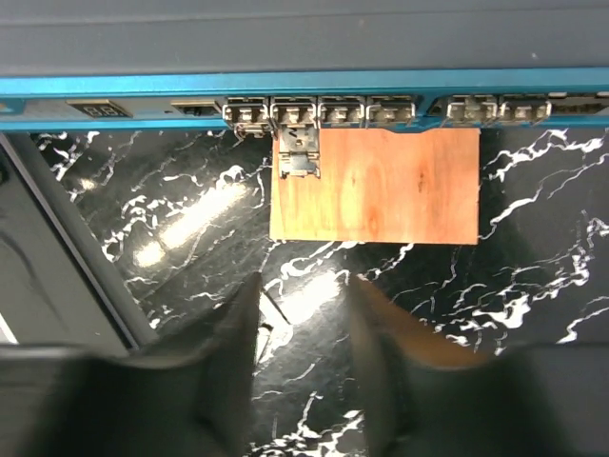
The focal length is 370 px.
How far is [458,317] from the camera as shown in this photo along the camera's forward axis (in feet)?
1.316

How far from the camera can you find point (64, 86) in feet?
0.351

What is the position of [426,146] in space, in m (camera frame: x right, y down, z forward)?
(0.127, -0.093, 0.398)

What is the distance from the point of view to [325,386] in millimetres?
419

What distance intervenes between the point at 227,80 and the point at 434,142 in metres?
0.338

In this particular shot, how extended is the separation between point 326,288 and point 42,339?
0.368m

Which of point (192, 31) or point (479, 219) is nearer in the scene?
point (192, 31)

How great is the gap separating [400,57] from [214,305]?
1.279 ft

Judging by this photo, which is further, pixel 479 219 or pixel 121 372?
pixel 479 219

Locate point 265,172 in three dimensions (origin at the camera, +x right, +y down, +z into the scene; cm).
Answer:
(-4.9, -7.0, 43.5)

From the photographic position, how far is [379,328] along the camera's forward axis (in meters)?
0.089

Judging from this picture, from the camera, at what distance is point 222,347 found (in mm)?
79

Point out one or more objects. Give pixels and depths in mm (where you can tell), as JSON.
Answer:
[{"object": "small clear plug", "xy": [297, 157]}, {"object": "glossy marbled black table", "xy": [533, 238], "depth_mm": 392}]

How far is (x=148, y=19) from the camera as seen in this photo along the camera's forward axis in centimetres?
10.6

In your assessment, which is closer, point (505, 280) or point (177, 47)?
point (177, 47)

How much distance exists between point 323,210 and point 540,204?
232 millimetres

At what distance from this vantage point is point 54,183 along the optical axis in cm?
47.8

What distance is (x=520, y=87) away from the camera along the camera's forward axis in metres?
0.098
